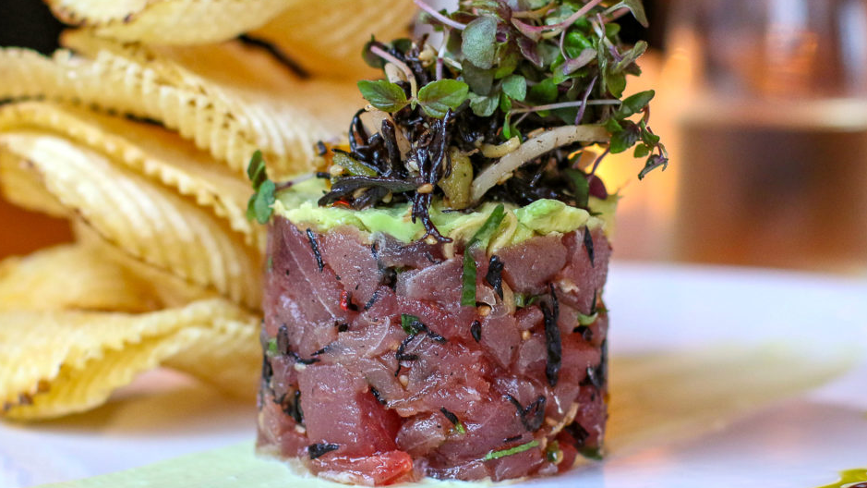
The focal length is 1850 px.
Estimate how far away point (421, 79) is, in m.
0.363
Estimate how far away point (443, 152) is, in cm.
35.1
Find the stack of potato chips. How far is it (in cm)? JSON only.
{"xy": [168, 99], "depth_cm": 39.2}
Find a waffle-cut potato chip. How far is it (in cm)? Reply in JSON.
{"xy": [174, 92], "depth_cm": 39.2}
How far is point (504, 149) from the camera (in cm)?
35.3
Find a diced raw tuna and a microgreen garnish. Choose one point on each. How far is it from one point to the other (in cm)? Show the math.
Diced raw tuna: at (431, 356), depth ≈ 35.8 cm
Microgreen garnish: at (500, 103), depth ≈ 35.6 cm
Offset in the image plane ≈ 5.1 cm
Depth offset = 35.8 − 35.6 = 0.2 cm
Total distance = √(offset in the image plane² + depth offset²) = √(5.1² + 0.2²) = 5.1 cm
